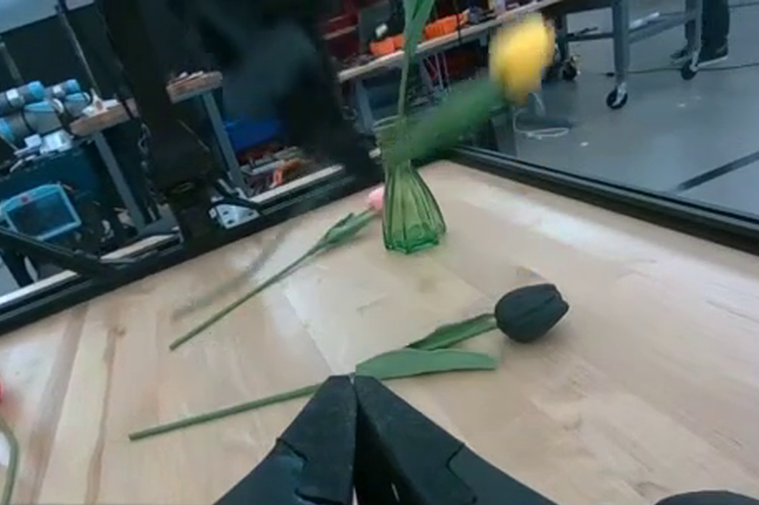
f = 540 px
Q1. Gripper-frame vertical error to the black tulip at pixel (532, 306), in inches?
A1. down: 2.8 in

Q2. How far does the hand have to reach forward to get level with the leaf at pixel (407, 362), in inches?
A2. 9.7 in

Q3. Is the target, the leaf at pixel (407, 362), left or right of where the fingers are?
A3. right

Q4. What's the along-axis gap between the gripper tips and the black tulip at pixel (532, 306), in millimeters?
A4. 234 mm

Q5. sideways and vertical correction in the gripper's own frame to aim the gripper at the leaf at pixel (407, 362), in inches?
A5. right: 2.4 in and down: 4.7 in

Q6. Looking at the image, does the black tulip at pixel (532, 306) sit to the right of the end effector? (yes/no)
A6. yes

